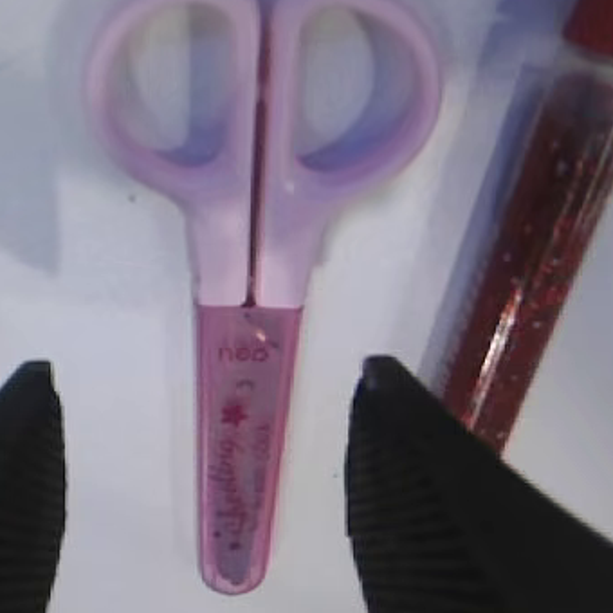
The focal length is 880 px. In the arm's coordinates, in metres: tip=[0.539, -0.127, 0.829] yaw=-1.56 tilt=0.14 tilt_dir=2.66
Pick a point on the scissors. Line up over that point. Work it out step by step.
Scissors: at (262, 197)
Where the gripper would land: (210, 267)
Offset right in the image ≈ 0.008 m
Offset up in the image ≈ 0.013 m
Image right, in the arm's axes = (cos(yaw), sin(yaw)) = (cos(-1.56), sin(-1.56)) = (0.011, -1.000)
Image up, in the arm's axes = (-sin(yaw), cos(yaw)) = (1.000, 0.011)
Move = offset right × image right + offset up × image up = 0.008 × (0.011, -1.000) + 0.013 × (1.000, 0.011) = (0.013, -0.008) m
Goal = tip + move = (0.539, -0.127) + (0.013, -0.008) = (0.552, -0.135) m
Distance to move = √(0.013² + (-0.008)²) = 0.015 m
Lined up before the move (within 0.02 m)? 0.015 < 0.02, so yes
